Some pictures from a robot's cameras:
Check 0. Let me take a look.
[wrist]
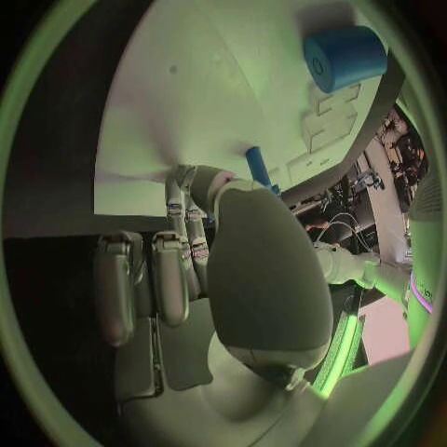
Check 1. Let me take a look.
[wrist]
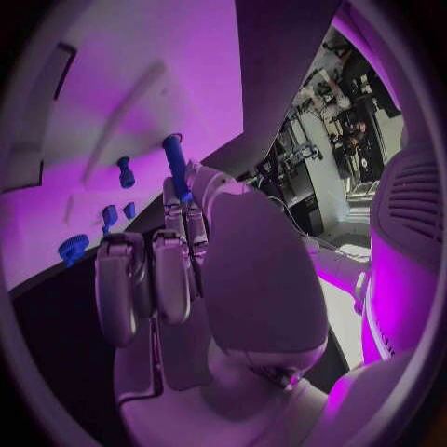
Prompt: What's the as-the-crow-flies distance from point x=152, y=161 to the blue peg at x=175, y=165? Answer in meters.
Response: About 0.036 metres apart.

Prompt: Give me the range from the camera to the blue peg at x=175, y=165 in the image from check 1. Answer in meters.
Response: Depth: 0.111 metres.

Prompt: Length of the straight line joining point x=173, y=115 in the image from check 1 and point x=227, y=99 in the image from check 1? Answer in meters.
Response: roughly 0.058 metres

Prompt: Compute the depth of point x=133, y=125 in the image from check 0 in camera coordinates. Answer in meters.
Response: Maybe 0.066 metres.

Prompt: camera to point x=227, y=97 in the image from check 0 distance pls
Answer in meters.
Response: Roughly 0.073 metres from the viewpoint.

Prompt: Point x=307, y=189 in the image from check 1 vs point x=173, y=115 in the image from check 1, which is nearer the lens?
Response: Point x=173, y=115 in the image from check 1, by the look of it.

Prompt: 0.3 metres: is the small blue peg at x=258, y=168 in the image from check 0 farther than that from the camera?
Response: No

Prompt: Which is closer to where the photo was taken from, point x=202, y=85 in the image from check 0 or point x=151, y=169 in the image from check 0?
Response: Point x=202, y=85 in the image from check 0 is in front.

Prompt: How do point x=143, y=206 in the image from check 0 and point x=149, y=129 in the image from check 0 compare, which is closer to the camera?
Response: Point x=149, y=129 in the image from check 0 is in front.

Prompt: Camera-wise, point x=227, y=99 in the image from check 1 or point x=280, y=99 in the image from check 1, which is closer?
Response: It's point x=227, y=99 in the image from check 1.

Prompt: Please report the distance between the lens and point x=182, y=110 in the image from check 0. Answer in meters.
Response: 0.072 metres.

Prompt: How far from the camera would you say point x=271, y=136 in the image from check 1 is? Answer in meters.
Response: It's roughly 0.290 metres from the lens.

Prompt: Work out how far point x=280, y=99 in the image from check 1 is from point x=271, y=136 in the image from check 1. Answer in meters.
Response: I'd say 0.159 metres.

